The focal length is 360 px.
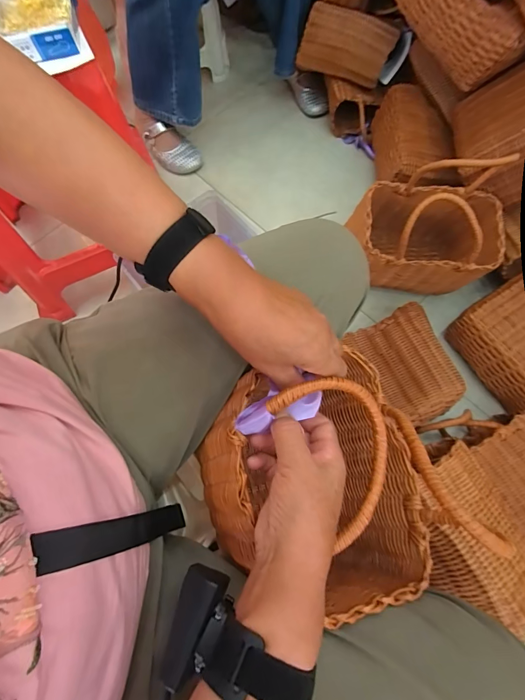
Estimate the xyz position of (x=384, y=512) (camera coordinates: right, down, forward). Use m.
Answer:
(0.143, 0.192, 0.430)

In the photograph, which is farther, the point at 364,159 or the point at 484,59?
the point at 364,159

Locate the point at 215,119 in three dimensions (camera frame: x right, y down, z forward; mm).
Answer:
(-140, -685, 1040)

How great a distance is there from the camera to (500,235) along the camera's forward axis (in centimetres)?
67.6

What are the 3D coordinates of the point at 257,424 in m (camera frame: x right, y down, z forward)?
(-0.005, 0.066, 0.318)

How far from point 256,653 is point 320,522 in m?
0.085

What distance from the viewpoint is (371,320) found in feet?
2.807

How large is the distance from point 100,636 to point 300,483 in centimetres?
16.9

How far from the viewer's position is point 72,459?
0.276 metres

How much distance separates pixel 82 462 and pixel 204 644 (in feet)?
0.518

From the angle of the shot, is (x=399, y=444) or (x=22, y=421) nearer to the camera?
(x=22, y=421)

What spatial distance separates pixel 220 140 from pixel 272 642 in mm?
1123

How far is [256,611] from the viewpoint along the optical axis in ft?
0.773

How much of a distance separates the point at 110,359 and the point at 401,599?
1.189 feet

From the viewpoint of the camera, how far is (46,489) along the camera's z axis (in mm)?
248

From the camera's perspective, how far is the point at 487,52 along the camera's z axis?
67.6cm

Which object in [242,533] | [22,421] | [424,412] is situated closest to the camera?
[22,421]

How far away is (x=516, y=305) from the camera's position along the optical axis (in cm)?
72.8

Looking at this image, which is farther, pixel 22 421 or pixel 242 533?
pixel 242 533

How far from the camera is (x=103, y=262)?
0.729 meters

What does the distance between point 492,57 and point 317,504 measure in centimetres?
88.0

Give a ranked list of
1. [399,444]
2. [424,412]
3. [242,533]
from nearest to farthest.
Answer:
[242,533] < [399,444] < [424,412]

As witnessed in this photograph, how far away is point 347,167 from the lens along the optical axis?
98.1 centimetres
